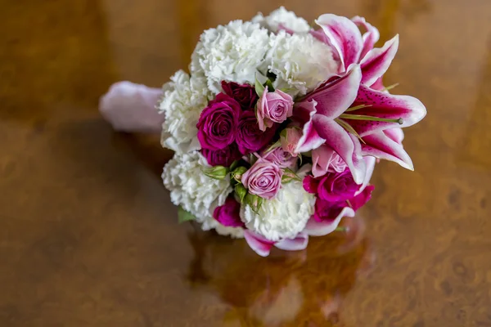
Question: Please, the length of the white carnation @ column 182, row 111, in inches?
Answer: 2.9 in

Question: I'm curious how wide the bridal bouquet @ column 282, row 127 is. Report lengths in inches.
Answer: 9.8 in

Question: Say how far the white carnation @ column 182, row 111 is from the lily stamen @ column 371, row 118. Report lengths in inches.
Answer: 6.9 in

